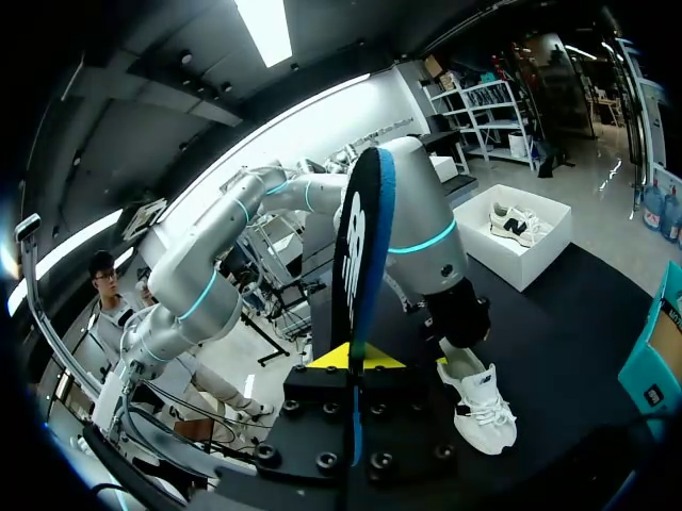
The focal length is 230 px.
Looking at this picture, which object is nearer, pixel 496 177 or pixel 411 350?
pixel 411 350

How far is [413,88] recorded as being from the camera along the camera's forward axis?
368.1 cm

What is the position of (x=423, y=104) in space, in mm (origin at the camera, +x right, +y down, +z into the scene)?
(1449, -3440, 3862)

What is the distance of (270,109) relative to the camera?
3.50m

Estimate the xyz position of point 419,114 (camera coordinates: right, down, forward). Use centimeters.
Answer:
(135.5, -322.6, 398.9)

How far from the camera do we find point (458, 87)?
2687 millimetres

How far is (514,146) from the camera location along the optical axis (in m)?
2.45

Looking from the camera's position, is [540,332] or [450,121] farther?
[450,121]

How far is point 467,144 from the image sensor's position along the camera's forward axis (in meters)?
4.12

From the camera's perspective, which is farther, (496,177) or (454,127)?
(454,127)

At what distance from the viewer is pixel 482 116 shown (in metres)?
3.10

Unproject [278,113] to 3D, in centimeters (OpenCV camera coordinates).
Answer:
(-158.3, -299.5, 358.3)

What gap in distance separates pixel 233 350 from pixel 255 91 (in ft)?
15.41

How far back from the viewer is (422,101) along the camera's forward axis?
3.83 meters

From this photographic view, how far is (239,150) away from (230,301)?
475.1cm

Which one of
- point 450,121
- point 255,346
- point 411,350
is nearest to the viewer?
point 411,350

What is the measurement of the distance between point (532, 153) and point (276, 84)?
475.9 cm

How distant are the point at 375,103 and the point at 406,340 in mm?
4791

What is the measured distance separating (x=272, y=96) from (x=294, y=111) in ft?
2.05

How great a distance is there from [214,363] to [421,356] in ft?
10.32

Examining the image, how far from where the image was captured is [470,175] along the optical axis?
10.590ft

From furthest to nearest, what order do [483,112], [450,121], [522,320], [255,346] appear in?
[450,121]
[483,112]
[255,346]
[522,320]

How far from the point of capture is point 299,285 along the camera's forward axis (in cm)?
200.1
